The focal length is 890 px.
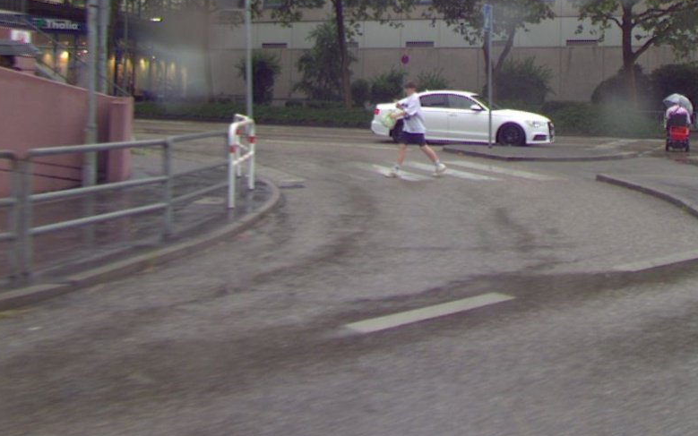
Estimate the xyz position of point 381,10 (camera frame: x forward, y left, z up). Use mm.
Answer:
(43303, -1619, 9883)

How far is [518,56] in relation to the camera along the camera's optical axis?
49380mm

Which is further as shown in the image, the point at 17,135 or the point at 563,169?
the point at 563,169

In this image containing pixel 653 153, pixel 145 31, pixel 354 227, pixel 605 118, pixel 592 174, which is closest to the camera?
pixel 354 227

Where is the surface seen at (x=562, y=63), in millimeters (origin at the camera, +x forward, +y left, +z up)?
(48501, -11973, 8259)

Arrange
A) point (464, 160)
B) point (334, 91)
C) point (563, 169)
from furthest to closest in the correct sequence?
point (334, 91) → point (464, 160) → point (563, 169)

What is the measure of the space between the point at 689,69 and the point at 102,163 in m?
34.3

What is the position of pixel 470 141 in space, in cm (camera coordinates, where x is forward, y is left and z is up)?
(2331, -324, 191)

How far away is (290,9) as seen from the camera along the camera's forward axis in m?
54.5

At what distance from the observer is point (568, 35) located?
48.3m

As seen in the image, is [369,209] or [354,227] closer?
[354,227]

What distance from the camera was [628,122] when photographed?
3554 cm

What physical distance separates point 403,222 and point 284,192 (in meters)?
3.50

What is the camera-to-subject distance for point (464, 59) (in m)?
50.7

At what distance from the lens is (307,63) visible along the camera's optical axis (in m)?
49.5

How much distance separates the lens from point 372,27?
5261 centimetres

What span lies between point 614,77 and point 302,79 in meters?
17.3

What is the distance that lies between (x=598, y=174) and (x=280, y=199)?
597 cm

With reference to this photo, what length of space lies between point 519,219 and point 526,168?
19.2 ft

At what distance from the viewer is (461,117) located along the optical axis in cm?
2277

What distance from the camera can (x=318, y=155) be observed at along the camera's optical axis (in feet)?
63.4

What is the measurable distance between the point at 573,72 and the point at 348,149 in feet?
102
